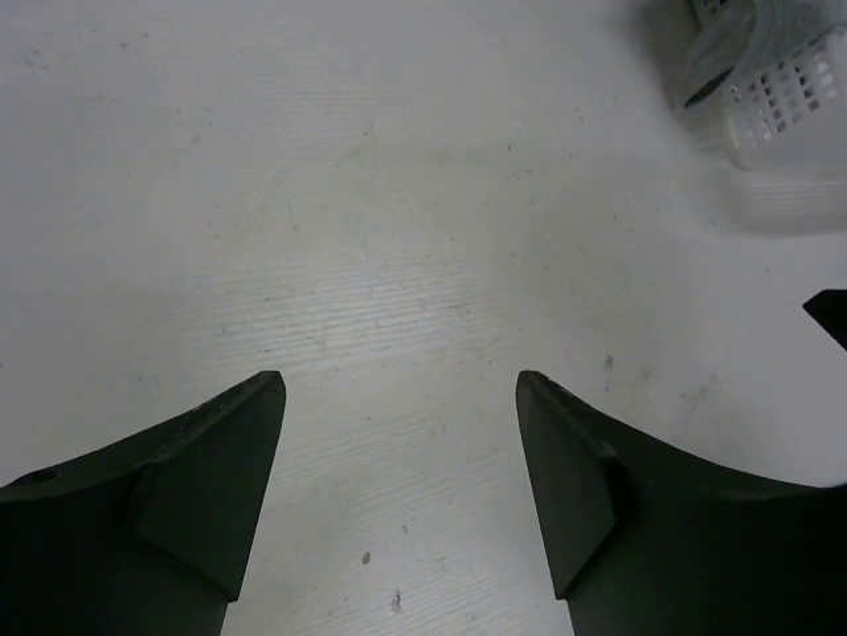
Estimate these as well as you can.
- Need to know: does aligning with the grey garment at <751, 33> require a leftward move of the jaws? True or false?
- False.
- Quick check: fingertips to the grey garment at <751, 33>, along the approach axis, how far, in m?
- 0.315m.
